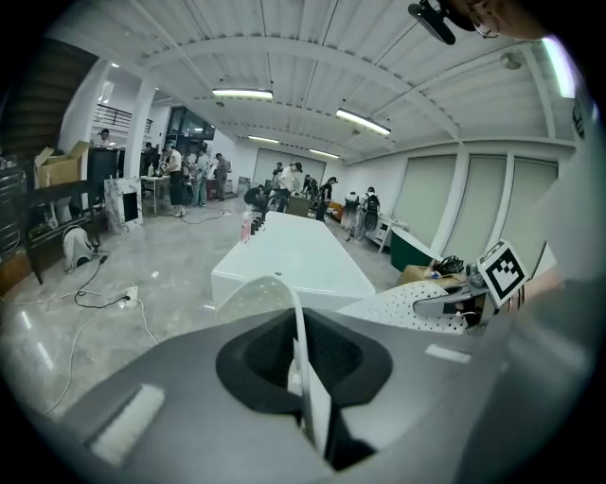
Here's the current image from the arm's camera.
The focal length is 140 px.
Q1. How far from the camera would you say the tub seen at (409, 250) is?
A1. 213 cm.

Q2. The tub seen at (409, 250) is how far from the point at (277, 159)?
A2. 552 cm.

Q3. Find how much deeper the point at (277, 159) is than the point at (337, 137) in this image.
A3. 133 cm.

Q4. I'd like to know which is nearer the camera: the point at (216, 230) or the point at (358, 226).
A4. The point at (216, 230).

Q5. How much farther from the camera is the point at (385, 194) than the point at (406, 250)?
A5. 164 cm.

Q6. Depth estimate for the point at (200, 193), please.
A6. 334 cm.

